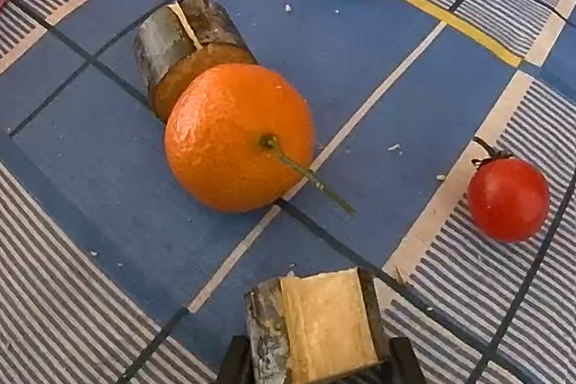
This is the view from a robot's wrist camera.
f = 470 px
Q: Suppose a robot labels objects in order along a horizontal pass, and the small orange at x=238, y=108 gets an earlier label than the small red fruit at x=508, y=191. Did it start at the left or right?
A: left
Q: If a caption for this image read 'the small red fruit at x=508, y=191 is on the left, the small orange at x=238, y=108 is on the right', would the caption contain an error?
A: yes
Q: If a printer prints this photo starting from its bottom edge, which of the small orange at x=238, y=108 or the small red fruit at x=508, y=191 gets printed first?
A: the small red fruit
Q: Cropping away the upper part of the picture bit by bit, which of the small orange at x=238, y=108 or the small red fruit at x=508, y=191 is the last to remain?
A: the small red fruit
